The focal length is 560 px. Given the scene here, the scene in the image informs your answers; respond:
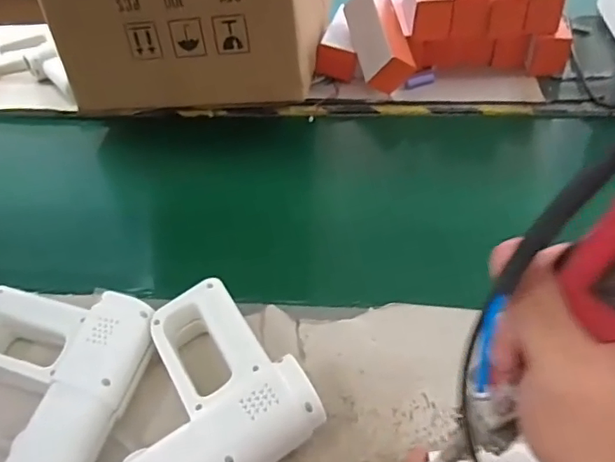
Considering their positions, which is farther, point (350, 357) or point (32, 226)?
point (32, 226)

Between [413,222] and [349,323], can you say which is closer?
[349,323]

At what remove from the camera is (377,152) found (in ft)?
3.22

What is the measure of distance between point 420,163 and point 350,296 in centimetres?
26.7

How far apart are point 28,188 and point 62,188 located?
117mm

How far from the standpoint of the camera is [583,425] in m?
0.21

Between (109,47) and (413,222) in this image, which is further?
(413,222)

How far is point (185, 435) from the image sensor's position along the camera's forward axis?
0.45 m

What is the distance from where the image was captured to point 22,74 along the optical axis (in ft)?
3.62

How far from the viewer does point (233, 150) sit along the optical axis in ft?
2.96

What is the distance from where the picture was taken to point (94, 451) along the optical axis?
1.567 feet

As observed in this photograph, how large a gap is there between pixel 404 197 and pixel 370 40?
27.4 cm

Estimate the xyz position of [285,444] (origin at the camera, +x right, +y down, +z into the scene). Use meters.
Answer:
(-0.019, 0.178, 0.459)

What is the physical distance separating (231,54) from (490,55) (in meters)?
0.44

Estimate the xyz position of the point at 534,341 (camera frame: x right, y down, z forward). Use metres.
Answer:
(0.088, 0.043, 0.218)

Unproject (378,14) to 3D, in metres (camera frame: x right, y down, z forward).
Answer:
(0.115, -0.350, 0.911)

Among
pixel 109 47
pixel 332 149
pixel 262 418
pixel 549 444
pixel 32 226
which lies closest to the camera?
pixel 549 444

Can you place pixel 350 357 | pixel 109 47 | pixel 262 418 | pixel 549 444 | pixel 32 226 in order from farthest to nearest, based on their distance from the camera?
1. pixel 32 226
2. pixel 109 47
3. pixel 350 357
4. pixel 262 418
5. pixel 549 444

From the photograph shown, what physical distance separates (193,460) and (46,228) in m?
0.82

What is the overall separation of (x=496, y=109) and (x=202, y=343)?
0.61m

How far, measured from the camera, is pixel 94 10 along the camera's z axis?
2.609ft

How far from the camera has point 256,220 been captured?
89.8 centimetres

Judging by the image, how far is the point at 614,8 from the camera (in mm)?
1046
